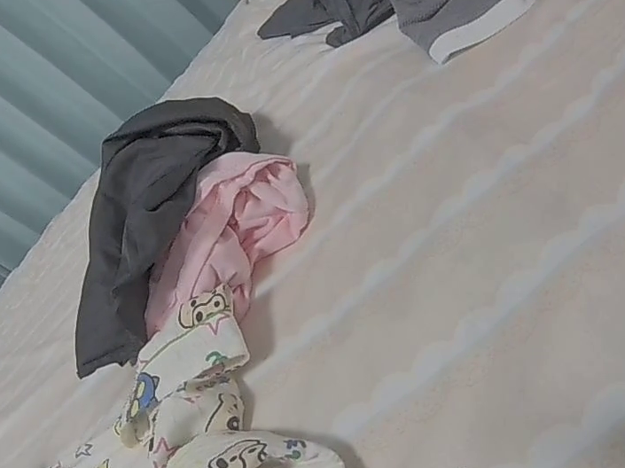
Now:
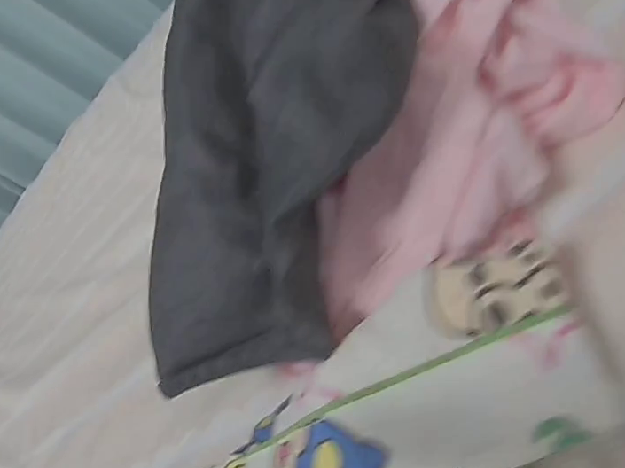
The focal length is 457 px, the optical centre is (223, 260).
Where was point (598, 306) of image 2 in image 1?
[271, 326]
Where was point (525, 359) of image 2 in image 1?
[206, 331]
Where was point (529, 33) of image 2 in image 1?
[258, 198]
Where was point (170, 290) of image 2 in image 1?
[85, 325]
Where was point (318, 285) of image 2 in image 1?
[144, 322]
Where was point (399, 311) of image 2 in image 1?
[169, 324]
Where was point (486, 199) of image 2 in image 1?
[206, 281]
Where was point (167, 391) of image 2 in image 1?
[82, 374]
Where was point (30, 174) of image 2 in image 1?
[13, 260]
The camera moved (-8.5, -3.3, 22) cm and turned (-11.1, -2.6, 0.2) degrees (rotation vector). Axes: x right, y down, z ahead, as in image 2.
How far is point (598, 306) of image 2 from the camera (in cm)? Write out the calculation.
In image 1: (271, 326)
Lens distortion: too large to triangulate
Depth by eye ~ 13.4 cm
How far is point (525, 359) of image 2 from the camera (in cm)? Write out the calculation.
In image 1: (206, 331)
Lens distortion: too large to triangulate
Depth by eye ~ 11.2 cm
